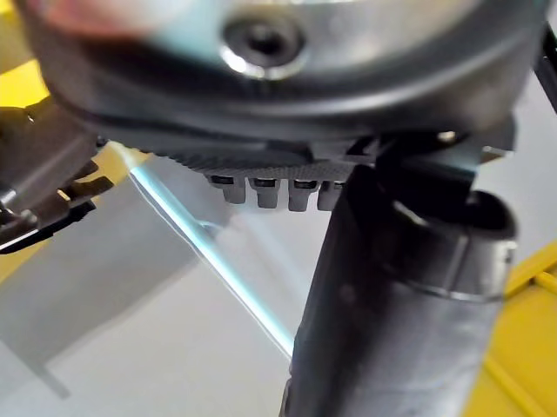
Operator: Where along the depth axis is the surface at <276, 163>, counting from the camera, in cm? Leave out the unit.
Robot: 7.2
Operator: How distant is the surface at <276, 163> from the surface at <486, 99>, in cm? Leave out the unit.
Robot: 4.7
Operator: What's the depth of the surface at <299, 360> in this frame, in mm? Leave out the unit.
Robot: 71
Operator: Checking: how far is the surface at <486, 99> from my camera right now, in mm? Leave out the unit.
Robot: 47
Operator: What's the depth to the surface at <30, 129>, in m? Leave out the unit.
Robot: 0.149
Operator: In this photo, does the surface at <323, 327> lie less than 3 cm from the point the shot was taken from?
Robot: no
